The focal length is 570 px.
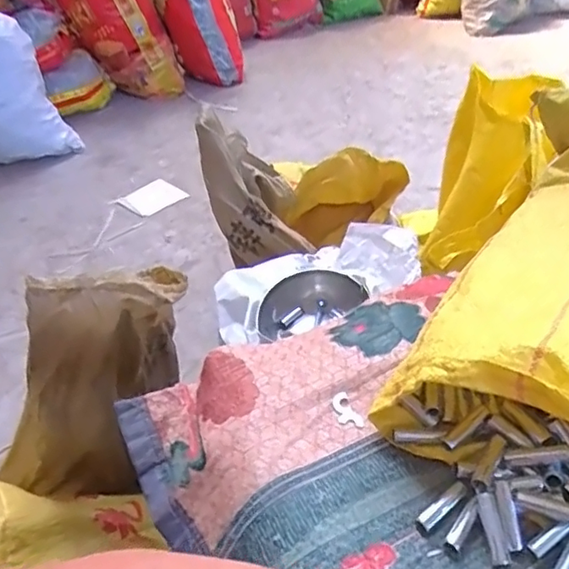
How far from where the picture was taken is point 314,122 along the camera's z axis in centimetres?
193.8

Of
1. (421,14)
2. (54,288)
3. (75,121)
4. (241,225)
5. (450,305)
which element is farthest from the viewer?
(421,14)

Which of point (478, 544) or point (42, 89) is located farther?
point (42, 89)

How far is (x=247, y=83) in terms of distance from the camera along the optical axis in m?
2.05

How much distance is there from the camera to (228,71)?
81.76 inches

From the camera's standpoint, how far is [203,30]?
2.02 meters

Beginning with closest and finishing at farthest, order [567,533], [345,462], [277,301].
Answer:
[567,533] → [345,462] → [277,301]

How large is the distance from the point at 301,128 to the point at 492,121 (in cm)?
96.0

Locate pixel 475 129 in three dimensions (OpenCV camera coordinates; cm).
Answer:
(35.7, -28.9, 105.9)

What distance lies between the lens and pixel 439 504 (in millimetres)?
380

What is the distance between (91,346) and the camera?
2.058 ft

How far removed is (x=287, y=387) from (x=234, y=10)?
2.08 m

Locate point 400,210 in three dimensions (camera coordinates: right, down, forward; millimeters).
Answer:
(304, -195, 1490)

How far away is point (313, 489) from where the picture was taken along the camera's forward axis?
0.39 metres

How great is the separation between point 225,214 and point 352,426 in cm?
67.8

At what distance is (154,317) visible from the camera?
0.67m

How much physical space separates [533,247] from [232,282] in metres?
0.45

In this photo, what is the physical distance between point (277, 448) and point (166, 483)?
0.344 ft

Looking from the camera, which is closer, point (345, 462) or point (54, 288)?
point (345, 462)

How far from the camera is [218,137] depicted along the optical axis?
3.184ft

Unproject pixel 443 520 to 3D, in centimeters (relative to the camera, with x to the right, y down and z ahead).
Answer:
(10.6, 15.7, 37.7)

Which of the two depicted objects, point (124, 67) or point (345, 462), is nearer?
point (345, 462)

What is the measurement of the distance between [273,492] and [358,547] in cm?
6.7
